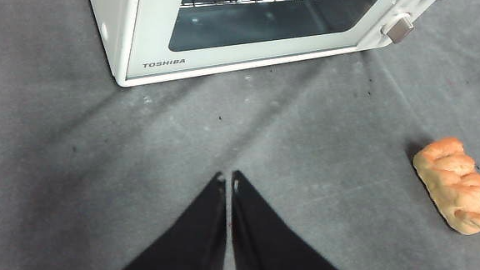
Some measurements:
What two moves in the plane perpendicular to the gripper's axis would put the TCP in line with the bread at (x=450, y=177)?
right by 23.6 cm and down by 15.6 cm
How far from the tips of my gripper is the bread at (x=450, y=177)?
36.8 cm
